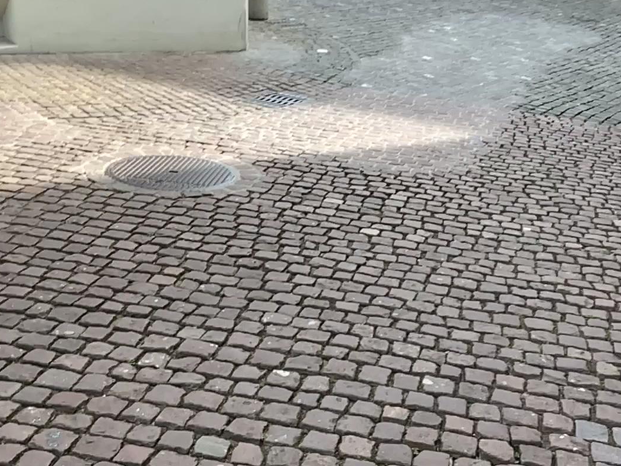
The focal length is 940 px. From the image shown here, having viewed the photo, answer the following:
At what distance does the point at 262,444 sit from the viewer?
2.61 metres

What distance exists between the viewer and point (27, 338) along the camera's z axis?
10.1 ft

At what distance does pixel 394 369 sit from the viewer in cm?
308

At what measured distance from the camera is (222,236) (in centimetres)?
417

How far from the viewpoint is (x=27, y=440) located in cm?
253

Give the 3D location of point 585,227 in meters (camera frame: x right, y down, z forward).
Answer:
(1.38, -0.03, 4.68)

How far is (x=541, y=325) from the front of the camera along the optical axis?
350cm

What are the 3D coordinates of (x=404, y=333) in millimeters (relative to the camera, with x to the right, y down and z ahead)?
(330, 356, 3339)

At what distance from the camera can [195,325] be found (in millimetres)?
3288

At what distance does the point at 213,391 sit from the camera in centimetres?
287

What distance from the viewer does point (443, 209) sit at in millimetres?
4788

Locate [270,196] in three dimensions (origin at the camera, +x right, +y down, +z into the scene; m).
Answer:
(-0.20, -0.19, 4.79)
